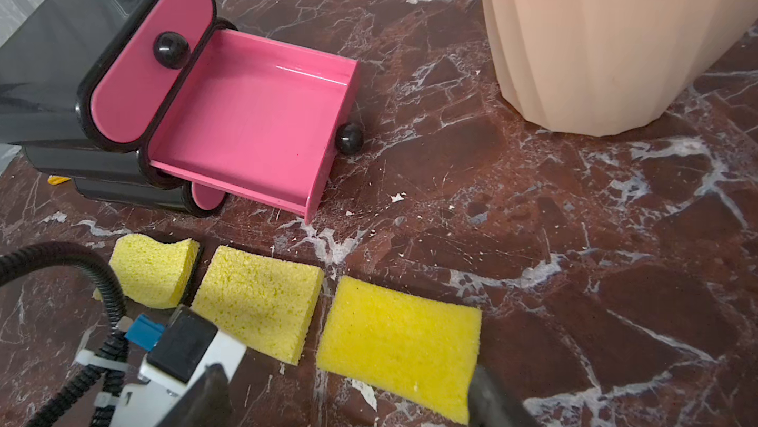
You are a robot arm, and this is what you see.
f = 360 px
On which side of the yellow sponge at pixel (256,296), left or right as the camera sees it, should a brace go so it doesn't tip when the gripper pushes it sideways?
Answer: Left.
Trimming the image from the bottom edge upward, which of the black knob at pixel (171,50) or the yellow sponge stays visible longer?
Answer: The black knob.
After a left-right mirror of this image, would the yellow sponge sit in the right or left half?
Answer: Right.
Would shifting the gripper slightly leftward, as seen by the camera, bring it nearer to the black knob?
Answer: Yes.
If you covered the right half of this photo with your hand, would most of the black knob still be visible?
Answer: Yes.
